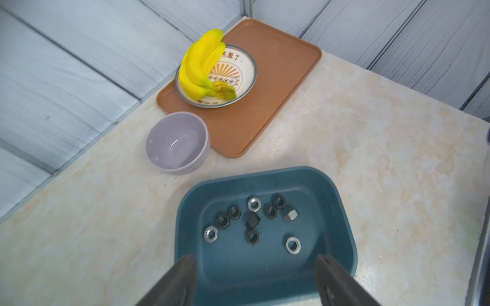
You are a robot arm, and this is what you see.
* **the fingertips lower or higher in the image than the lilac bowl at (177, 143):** lower
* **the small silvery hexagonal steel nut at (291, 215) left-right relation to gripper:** right
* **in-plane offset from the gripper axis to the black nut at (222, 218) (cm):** left 5.0, down 13.3
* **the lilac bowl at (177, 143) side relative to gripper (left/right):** left
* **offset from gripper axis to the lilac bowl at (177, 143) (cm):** left 14.9, down 4.2
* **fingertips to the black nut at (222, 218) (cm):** 21.8
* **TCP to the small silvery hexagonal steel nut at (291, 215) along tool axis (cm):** 15.4
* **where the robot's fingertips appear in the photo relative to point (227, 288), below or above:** above
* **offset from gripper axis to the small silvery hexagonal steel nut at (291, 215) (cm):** right 6.9, down 11.6
